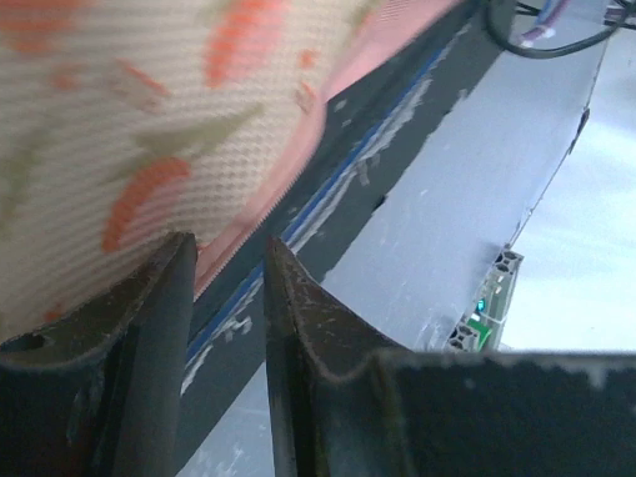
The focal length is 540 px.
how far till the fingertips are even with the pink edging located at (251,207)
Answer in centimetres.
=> ~2.6 centimetres
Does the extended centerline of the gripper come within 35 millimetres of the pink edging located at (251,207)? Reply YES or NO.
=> YES
